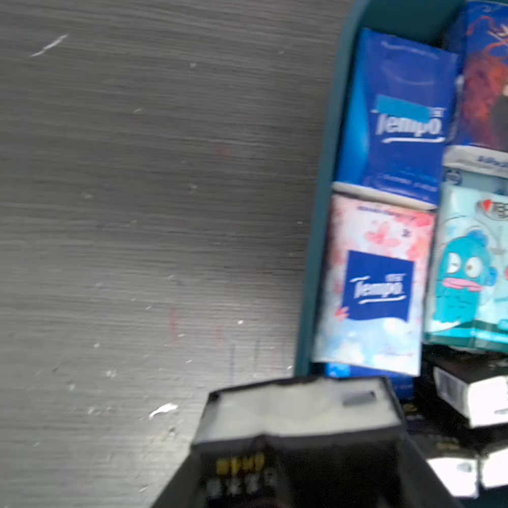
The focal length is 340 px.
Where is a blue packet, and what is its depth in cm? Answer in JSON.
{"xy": [402, 84], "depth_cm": 16.1}
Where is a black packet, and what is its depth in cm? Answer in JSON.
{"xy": [297, 487], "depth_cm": 6.8}
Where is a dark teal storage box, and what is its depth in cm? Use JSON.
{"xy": [409, 3], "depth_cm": 17.3}
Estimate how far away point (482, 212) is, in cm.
16.3
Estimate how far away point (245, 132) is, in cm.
21.3
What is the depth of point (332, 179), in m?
0.155
